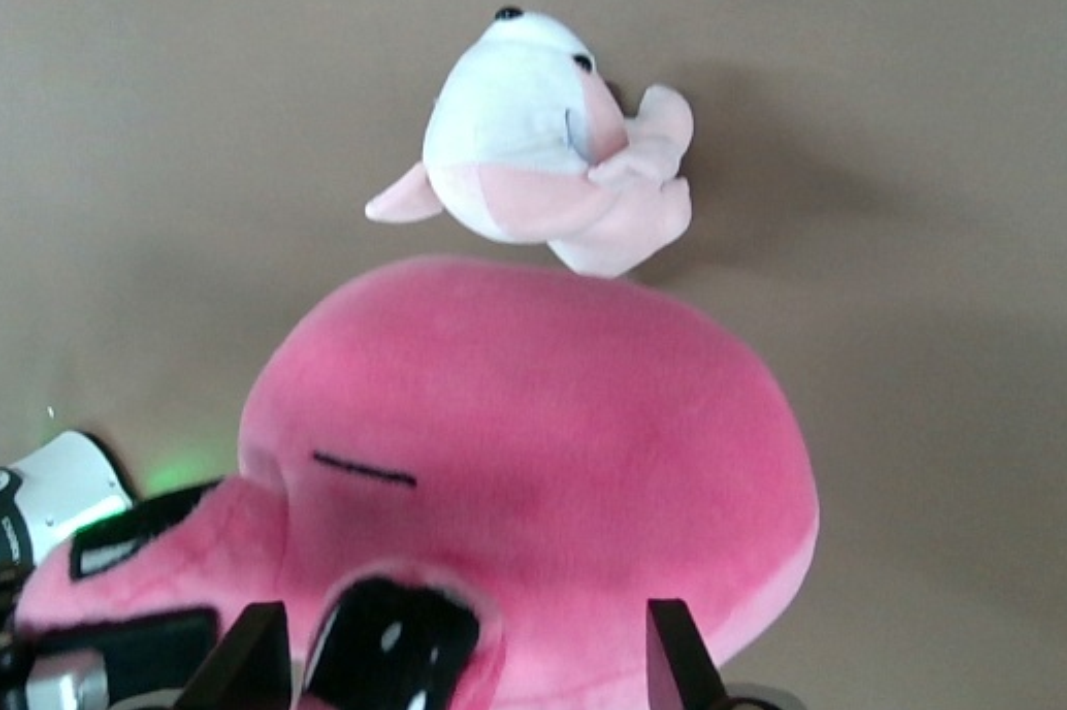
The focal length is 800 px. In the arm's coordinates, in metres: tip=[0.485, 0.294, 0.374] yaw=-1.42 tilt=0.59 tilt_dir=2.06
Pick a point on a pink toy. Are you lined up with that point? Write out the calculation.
Pink toy: at (535, 157)
Spot straight below the gripper: (466, 628)
Error right in the image ≈ -0.109 m (as if seen from straight overhead; perspective puts the point's pixel right of the landing spot)
Error up in the image ≈ 0.074 m
Image right, in the arm's axes = (cos(yaw), sin(yaw)) = (cos(-1.42), sin(-1.42)) = (0.150, -0.989)
Image up, in the arm's axes = (-sin(yaw), cos(yaw)) = (0.989, 0.150)
Move = error right * image right + error up * image up = -0.109 * (0.150, -0.989) + 0.074 * (0.989, 0.150) = (0.057, 0.119) m
Goal = tip + move = (0.485, 0.294) + (0.057, 0.119) = (0.542, 0.413) m
Length of the move = sqrt(0.057^2 + 0.119^2) = 0.132 m
Lined up (within 0.02 m)? 0.132 >= 0.02, so no
